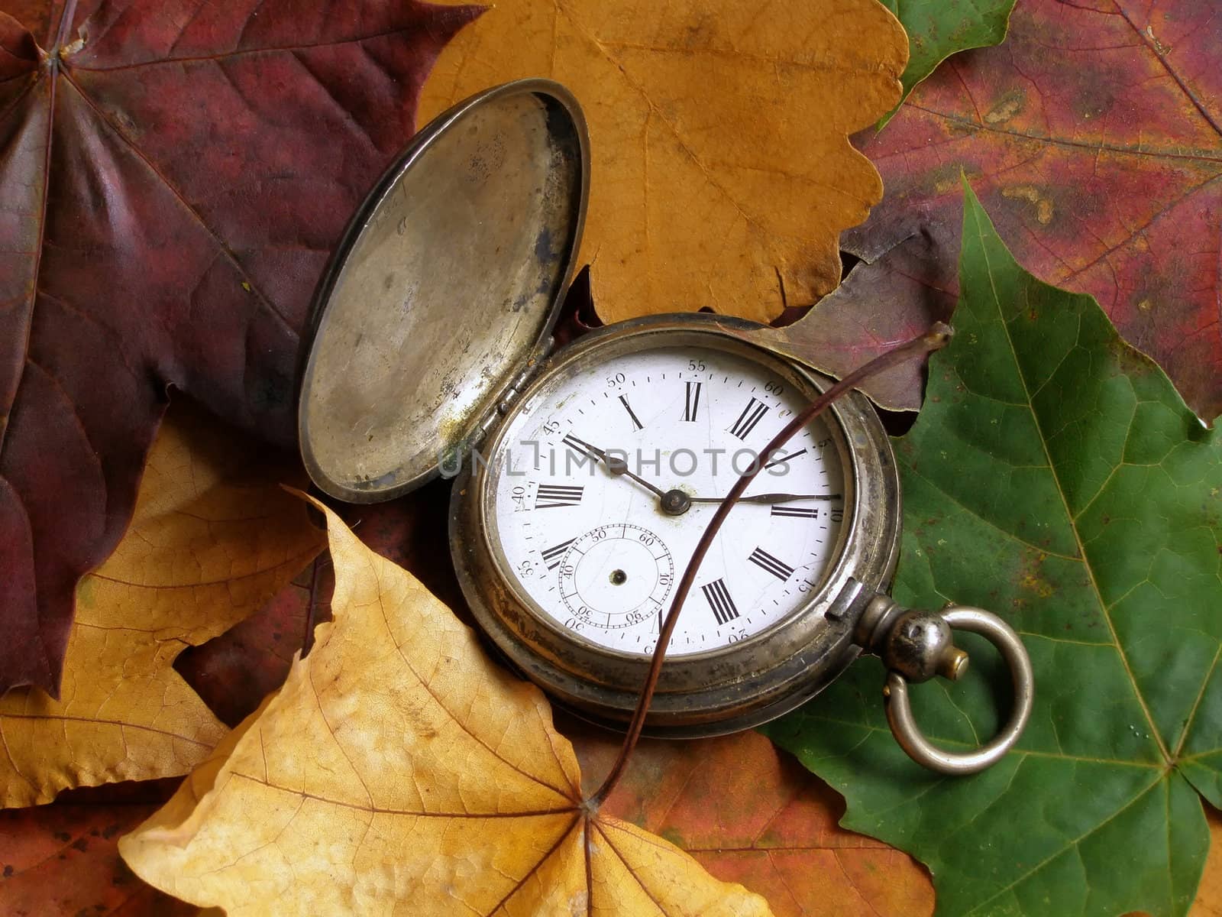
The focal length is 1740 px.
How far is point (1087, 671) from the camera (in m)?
0.19
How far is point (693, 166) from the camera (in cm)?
20.5
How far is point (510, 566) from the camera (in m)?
0.20
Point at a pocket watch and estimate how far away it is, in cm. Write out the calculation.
Position in the image: (610, 452)
Edge pixels: (353, 220), (971, 770)
Span in pixels = √((971 − 353)² + (770 − 220)²) = 827 px
Real span ≈ 9.4 cm
Distance from the camera = focal length × real span ÷ span in pixels = 1740 × 9.4 ÷ 827 = 19.8 cm
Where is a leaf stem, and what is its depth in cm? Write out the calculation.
Position in the image: (719, 520)
Edge pixels: (586, 802), (935, 322)
Span in pixels = √((935 − 586)² + (802 − 322)²) = 593 px
Real span ≈ 6.1 cm
Distance from the camera = focal length × real span ÷ span in pixels = 1740 × 6.1 ÷ 593 = 17.9 cm
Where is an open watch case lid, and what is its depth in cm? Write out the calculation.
Position in the image: (444, 289)
Edge pixels: (334, 494), (554, 83)
Span in pixels = √((554 − 334)² + (494 − 83)²) = 466 px
Real span ≈ 5.3 cm
Distance from the camera = focal length × real span ÷ span in pixels = 1740 × 5.3 ÷ 466 = 19.8 cm
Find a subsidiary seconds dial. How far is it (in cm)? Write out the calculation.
Position in the image: (615, 578)
Edge pixels: (564, 602), (669, 552)
Span in pixels = √((669 − 564)² + (602 − 552)²) = 116 px
Real span ≈ 1.3 cm
Distance from the camera = focal length × real span ÷ span in pixels = 1740 × 1.3 ÷ 116 = 19.5 cm
